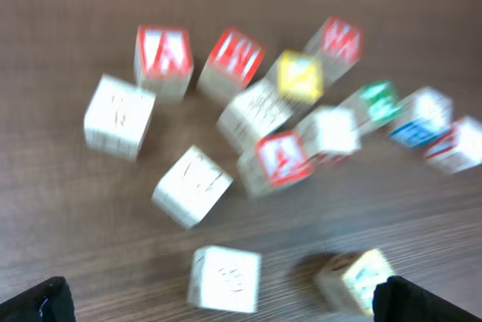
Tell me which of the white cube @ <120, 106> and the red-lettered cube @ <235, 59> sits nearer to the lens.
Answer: white cube
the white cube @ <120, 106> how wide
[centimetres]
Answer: 3.2
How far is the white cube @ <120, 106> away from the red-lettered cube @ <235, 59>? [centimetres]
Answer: 8.0
